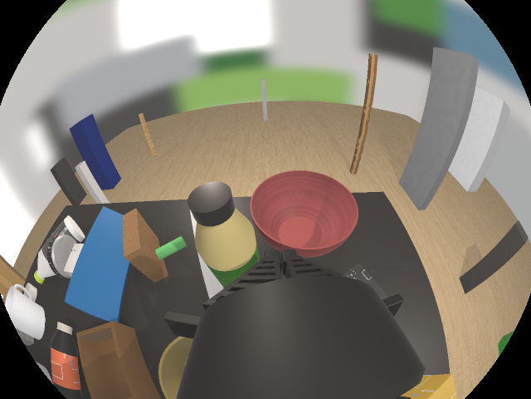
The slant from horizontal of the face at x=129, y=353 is 90 deg.
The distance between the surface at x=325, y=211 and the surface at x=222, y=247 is 18.6 cm.
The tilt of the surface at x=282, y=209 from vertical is 40 deg.
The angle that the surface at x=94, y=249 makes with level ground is 40 deg.
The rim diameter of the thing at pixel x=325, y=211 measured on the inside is 13.0 cm.
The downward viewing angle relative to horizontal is 43 deg.
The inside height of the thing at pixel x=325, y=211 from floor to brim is 6.4 cm.
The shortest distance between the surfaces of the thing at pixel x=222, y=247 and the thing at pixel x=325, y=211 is 1.4 cm.
